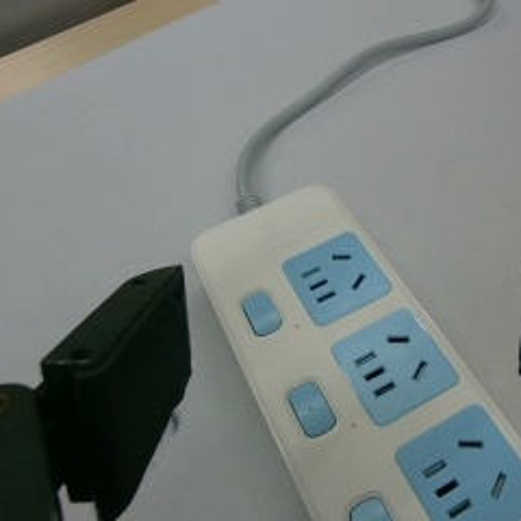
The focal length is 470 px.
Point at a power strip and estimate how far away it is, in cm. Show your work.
Pixel: (404, 450)
Edge pixels: (284, 453), (442, 335)
Apparent size = √((442 − 284)² + (453 − 335)²) = 197 px
Actual size ≈ 7.0 cm
Depth = focal length × actual size ÷ apparent size = 470 × 7.0 ÷ 197 = 16.7 cm
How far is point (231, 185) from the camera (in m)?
0.26
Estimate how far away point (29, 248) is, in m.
0.25
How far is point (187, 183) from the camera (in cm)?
26.6
